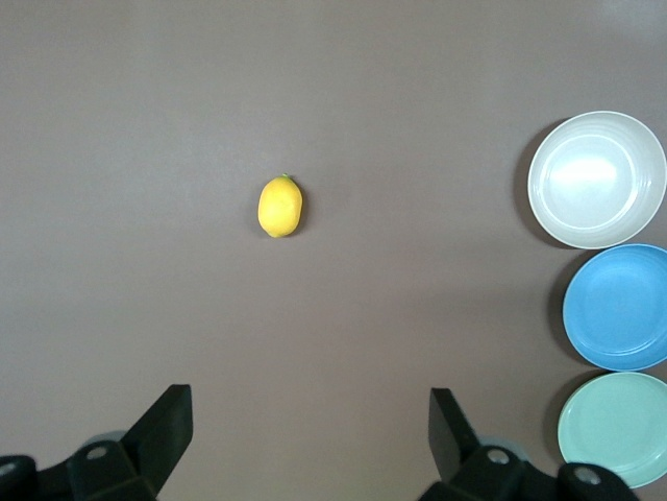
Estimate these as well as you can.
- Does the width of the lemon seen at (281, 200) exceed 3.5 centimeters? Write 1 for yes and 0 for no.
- 1
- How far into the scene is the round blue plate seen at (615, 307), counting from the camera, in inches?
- approx. 24.5 inches
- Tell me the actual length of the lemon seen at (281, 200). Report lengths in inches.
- approx. 3.6 inches
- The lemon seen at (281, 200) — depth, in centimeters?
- approx. 57.2 centimeters
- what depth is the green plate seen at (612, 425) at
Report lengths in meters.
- approx. 0.648 meters
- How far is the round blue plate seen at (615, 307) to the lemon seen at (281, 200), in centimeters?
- approx. 53.8 centimeters
